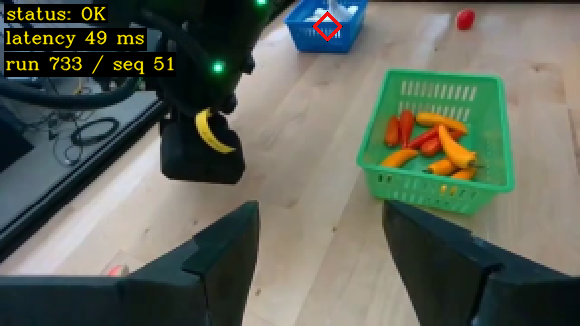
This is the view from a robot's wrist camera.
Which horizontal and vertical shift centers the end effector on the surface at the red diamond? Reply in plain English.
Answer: The alignment correction needed for the surface at the red diamond in the tool frame is 1.7 inches right and 4.1 inches up.
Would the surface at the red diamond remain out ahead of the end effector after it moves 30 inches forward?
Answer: no
